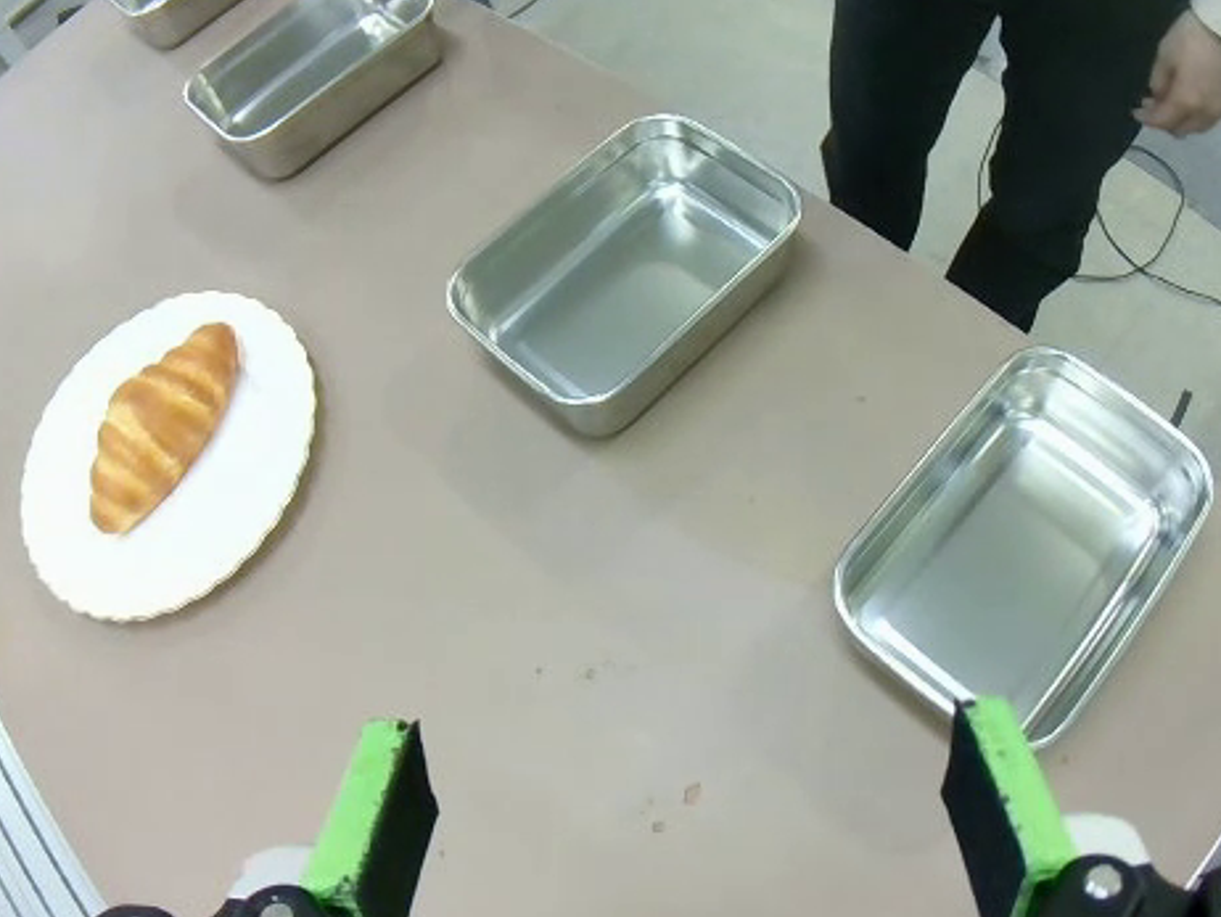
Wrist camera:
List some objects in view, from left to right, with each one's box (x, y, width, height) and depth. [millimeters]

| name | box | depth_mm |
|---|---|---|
| white plate | [21, 293, 293, 328] | 534 |
| croissant | [90, 322, 148, 212] | 519 |
| metal tray | [447, 116, 354, 320] | 567 |
| metal tray | [835, 349, 378, 396] | 470 |

